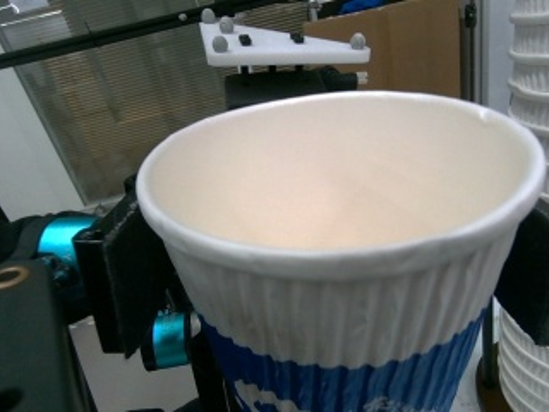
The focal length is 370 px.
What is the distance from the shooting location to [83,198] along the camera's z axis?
271.5 centimetres

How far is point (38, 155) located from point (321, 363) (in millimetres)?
2835

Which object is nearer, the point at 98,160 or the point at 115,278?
the point at 115,278

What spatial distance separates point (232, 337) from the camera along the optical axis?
6.5cm

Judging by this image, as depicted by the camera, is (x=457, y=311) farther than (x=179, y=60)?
No

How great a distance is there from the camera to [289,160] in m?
0.097

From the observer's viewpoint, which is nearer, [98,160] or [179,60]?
[179,60]

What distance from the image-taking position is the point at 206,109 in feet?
8.517

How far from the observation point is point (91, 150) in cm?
258.8

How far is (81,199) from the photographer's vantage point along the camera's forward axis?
2.680 m

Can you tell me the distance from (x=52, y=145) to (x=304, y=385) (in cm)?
284.2

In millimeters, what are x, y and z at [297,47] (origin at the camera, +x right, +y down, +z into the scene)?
(9, -61, 143)

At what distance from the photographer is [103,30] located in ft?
3.688

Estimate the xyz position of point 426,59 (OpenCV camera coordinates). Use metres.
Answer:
(0.743, -0.717, 1.783)

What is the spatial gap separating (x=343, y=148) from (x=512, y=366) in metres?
0.210

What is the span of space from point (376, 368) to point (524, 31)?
0.159m

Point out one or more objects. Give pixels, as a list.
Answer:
- cup [338,196]

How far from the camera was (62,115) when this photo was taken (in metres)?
2.459
